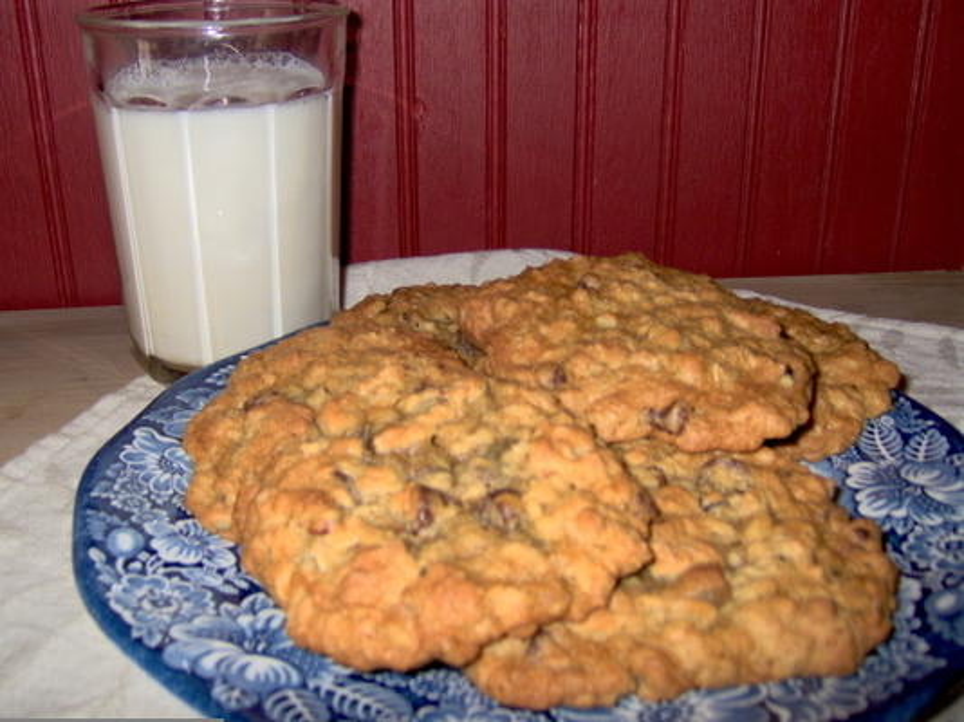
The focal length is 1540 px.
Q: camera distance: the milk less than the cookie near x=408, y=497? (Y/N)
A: N
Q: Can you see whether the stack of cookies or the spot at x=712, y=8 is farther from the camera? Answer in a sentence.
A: As for the stack of cookies and the spot at x=712, y=8, the farther away is the spot at x=712, y=8.
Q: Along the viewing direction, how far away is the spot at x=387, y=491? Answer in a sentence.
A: In camera coordinates, the spot at x=387, y=491 has a depth of 33.9 cm.
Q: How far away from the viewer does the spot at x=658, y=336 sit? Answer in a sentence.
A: The distance from the camera to the spot at x=658, y=336 is 38.8 cm.
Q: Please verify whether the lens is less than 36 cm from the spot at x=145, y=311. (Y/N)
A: N
